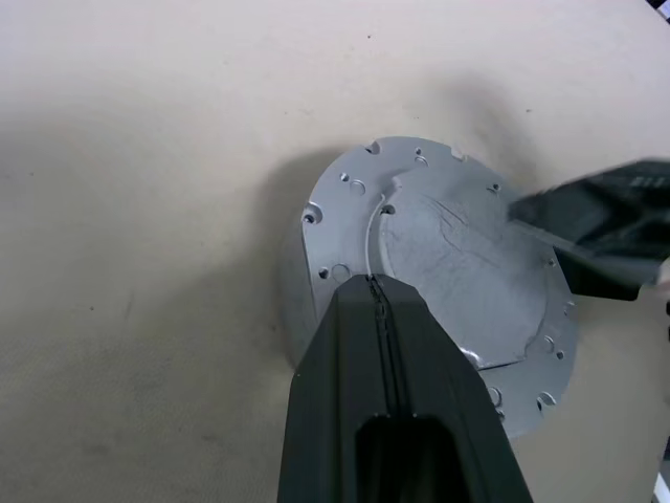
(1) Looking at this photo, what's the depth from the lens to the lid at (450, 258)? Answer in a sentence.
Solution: The estimated depth of the lid at (450, 258) from the camera is 0.119 m.
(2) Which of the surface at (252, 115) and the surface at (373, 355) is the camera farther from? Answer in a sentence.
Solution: Of the pair the surface at (252, 115) and the surface at (373, 355), the one farther out is the surface at (252, 115).
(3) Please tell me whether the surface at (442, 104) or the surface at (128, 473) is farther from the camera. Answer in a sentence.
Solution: As for the surface at (442, 104) and the surface at (128, 473), the farther away is the surface at (442, 104).
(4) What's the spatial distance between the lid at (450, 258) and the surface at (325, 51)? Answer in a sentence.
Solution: The estimated distance from the surface at (325, 51) to the lid at (450, 258) is 0.121 m.
